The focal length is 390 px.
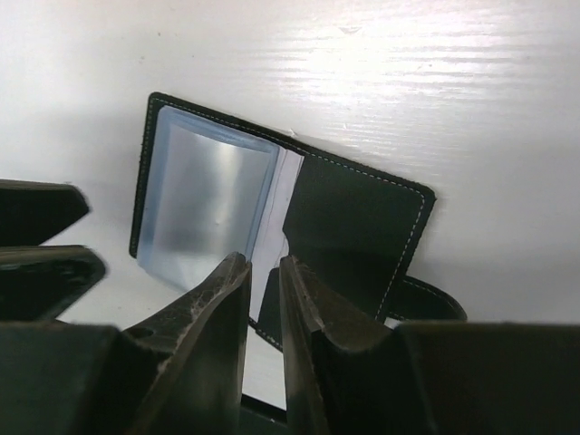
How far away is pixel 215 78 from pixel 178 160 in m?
0.05

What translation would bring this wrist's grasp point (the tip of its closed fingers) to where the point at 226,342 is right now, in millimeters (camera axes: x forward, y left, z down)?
(-59, 5, 11)

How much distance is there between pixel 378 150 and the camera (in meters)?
0.17

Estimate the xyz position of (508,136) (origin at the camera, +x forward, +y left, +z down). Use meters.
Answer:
(0.151, -0.083, -0.031)

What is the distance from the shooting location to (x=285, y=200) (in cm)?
19.0

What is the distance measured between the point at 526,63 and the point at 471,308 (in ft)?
0.32

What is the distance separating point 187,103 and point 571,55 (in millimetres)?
168

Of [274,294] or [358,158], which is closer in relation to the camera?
[358,158]

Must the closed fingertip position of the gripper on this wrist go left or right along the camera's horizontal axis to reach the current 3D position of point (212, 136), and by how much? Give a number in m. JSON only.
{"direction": "left", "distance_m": 0.030}

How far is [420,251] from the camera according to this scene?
0.17 m

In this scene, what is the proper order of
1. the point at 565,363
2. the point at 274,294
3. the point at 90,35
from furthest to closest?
the point at 90,35 > the point at 274,294 > the point at 565,363

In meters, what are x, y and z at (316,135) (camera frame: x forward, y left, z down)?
(0.183, -0.012, -0.038)

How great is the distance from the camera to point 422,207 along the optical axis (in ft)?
0.54

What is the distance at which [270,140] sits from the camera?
0.627 ft

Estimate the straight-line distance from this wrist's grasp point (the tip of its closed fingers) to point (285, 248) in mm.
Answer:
46

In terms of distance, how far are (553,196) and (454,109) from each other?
49mm

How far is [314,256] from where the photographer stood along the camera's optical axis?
18.8 centimetres

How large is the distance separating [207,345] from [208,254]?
151 millimetres

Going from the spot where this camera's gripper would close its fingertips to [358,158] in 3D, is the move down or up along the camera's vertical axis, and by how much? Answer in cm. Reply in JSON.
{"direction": "up", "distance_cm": 4.4}

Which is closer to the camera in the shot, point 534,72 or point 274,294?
point 534,72

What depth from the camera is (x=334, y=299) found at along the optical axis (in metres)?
0.10

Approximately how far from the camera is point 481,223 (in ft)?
0.53

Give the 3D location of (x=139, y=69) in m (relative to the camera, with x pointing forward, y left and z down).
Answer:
(0.219, 0.087, -0.085)

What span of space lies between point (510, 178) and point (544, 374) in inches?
5.50

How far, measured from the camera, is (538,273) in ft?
0.51

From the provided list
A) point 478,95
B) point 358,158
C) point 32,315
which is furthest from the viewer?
point 358,158
